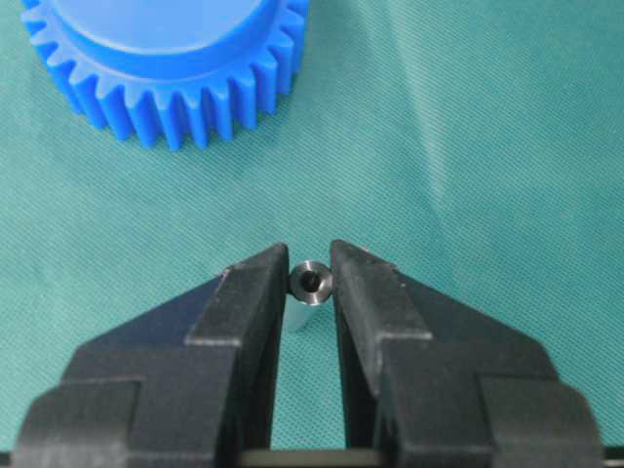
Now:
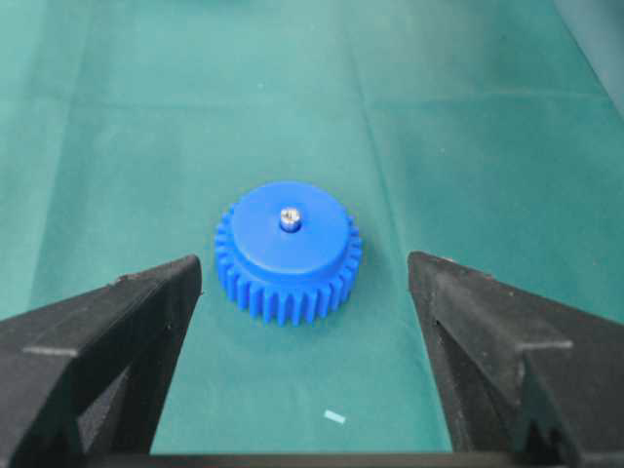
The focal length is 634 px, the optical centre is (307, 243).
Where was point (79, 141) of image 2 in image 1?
out of view
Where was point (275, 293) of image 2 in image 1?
[147, 95]
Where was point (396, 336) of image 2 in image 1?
[382, 153]
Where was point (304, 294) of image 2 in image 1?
[204, 91]
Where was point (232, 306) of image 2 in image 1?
[81, 125]
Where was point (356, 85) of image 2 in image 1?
out of view
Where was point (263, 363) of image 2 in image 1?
[146, 223]
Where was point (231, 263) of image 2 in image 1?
[58, 41]
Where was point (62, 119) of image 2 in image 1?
out of view
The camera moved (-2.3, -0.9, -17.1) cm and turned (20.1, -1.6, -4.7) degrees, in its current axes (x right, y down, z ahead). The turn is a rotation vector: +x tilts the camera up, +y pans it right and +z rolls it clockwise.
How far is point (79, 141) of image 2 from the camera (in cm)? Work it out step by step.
Match in image 1: out of view, so can't triangulate
Depth by eye ≈ 46.2 cm
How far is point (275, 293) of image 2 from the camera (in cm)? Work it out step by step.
Match in image 1: (147, 95)
Lens distortion: small
Without the rotation = (147, 95) rotated by (-20.1, 1.6, 4.7) degrees = (172, 309)
Parallax in x = 172 - 275 = -103 px
Pixels from centre = 172 - 307 = -135 px
Depth = (focal length × move right - pixels from centre × move ahead) / parallax = (634 × (-2.3) - (-135) × (-17.1)) / (-103) = (-1458.2 - 2308.5) / (-103) = -3766.7 / (-103) = 36.6 cm
